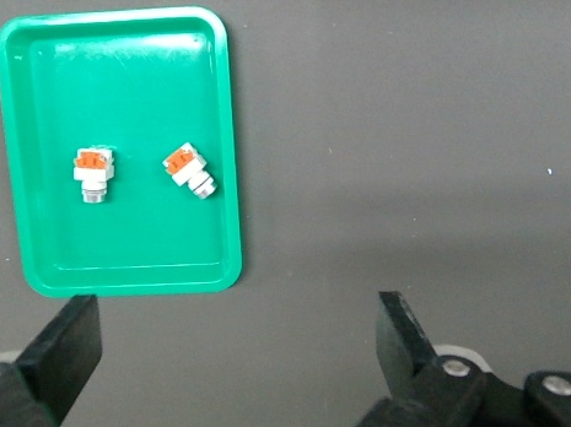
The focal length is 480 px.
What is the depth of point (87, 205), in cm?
58.5
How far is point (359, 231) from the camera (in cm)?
58.1
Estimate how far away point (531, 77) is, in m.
0.550
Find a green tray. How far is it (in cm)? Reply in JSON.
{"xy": [134, 84], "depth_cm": 56.4}
